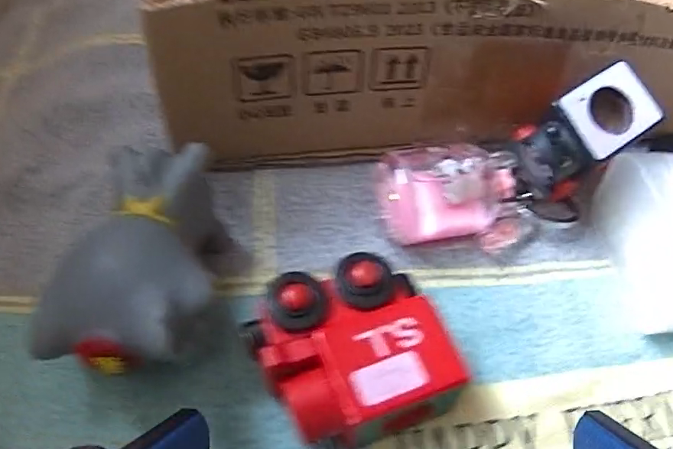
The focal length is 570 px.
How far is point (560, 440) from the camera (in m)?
0.169
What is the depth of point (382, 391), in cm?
14.5
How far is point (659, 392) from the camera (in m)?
0.181
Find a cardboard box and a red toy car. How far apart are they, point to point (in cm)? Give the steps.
Cardboard box: pixel (434, 61), depth ~ 19.2 cm
Red toy car: pixel (357, 355), depth ~ 15.0 cm
Difference in the image plane ~ 10.1 cm
Depth difference = 19.2 - 15.0 = 4.2 cm
Total distance = sqrt(difference in the image plane**2 + depth difference**2) = sqrt(10.1**2 + 4.2**2) = 10.9 cm
